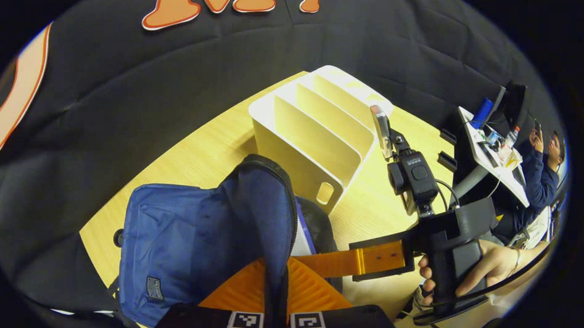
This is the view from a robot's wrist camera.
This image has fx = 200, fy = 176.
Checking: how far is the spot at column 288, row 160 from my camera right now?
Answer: 0.379 m
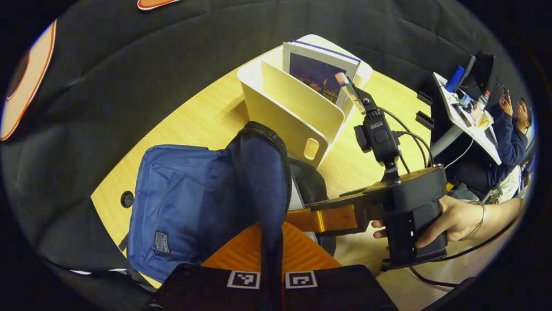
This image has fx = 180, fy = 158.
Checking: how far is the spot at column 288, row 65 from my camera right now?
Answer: 0.365 m
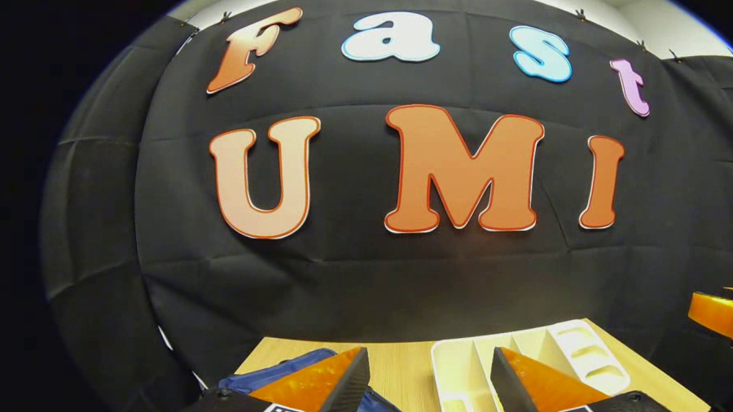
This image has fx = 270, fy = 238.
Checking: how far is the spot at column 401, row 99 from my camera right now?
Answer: 0.550 m
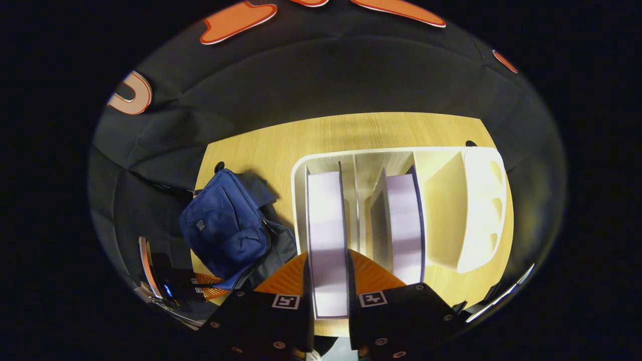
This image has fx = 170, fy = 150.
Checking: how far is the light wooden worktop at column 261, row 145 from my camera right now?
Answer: 0.498 m
